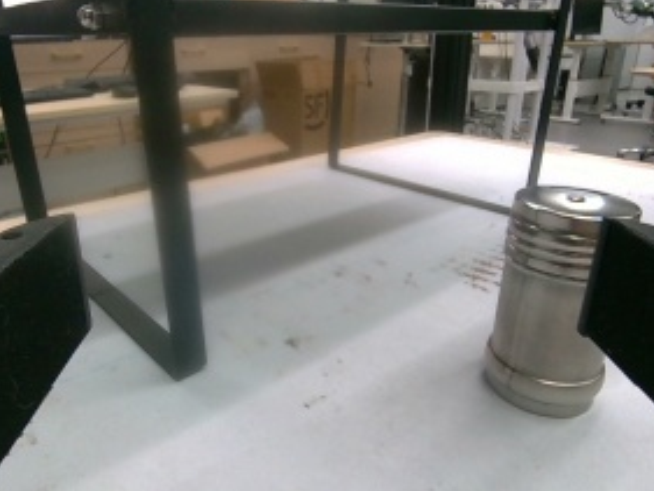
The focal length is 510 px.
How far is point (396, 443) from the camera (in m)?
0.177
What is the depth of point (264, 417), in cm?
19.0
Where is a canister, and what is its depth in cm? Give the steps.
Pixel: (543, 359)
Opposite edges: (532, 409), (580, 189)
Span in pixels = √((580 - 532)² + (409 - 189)²) = 225 px
Actual span ≈ 8.4 cm
Depth = focal length · actual span / span in pixels = 510 · 8.4 / 225 = 19.0 cm
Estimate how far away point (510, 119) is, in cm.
260.6
